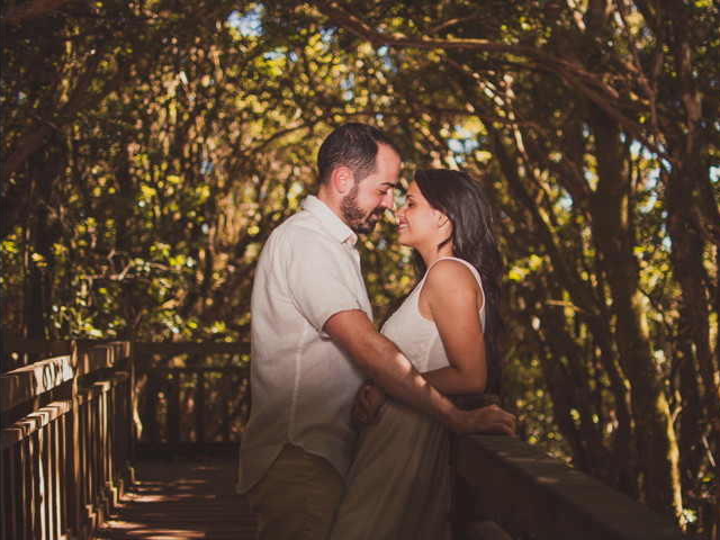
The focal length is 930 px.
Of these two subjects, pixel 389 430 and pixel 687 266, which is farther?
pixel 687 266

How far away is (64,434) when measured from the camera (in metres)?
4.68

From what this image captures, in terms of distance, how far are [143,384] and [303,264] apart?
11857mm

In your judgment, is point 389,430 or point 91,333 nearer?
point 389,430

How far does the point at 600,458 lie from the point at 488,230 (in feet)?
28.5

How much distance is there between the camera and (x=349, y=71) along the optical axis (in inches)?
535

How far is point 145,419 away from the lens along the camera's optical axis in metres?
8.92

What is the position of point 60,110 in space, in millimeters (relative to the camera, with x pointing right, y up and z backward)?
(-2925, 1556, -9217)

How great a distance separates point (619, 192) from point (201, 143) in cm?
630

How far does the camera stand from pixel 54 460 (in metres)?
4.49

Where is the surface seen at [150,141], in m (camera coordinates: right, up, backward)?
(-2.59, 1.59, -11.60)

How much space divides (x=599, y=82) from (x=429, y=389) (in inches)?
210

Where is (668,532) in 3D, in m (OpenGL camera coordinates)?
(0.49, -0.41, -1.44)

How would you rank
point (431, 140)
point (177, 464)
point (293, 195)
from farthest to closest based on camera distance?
point (293, 195) → point (431, 140) → point (177, 464)

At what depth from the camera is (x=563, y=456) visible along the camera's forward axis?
17.9m

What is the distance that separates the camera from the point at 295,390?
2568mm

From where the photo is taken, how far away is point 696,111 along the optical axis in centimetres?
698

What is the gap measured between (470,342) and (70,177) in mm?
9008

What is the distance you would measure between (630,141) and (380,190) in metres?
7.19

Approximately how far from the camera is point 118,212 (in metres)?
10.7

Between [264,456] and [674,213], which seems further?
[674,213]

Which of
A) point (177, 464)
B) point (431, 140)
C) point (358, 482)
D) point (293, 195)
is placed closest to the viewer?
point (358, 482)

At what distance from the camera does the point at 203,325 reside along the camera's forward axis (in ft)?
37.5
